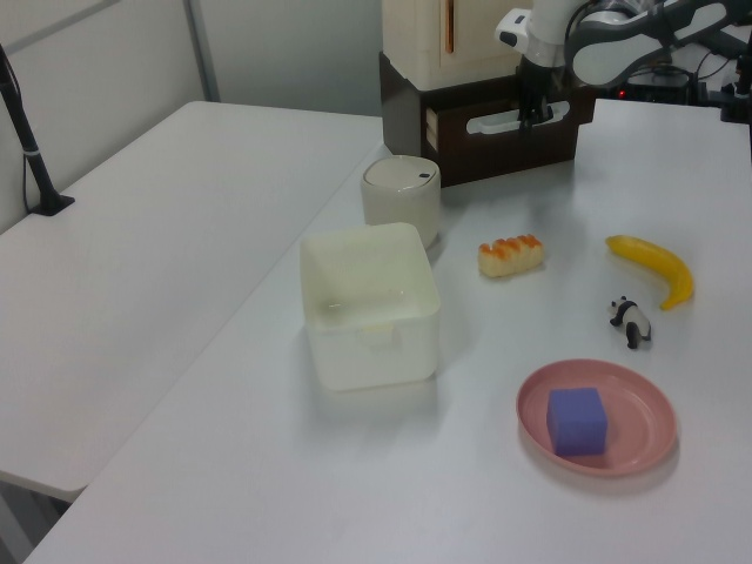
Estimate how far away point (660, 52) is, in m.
0.975
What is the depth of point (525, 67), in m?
1.188
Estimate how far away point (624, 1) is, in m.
1.024
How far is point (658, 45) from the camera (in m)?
0.967
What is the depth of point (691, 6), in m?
0.918
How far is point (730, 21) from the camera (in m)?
0.918
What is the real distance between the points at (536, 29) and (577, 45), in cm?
12.2
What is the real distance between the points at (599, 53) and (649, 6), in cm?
12.9
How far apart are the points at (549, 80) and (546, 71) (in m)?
0.022
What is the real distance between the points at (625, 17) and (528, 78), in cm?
21.5
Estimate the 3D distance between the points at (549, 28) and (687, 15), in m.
0.226
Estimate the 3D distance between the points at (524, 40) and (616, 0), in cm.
16.0
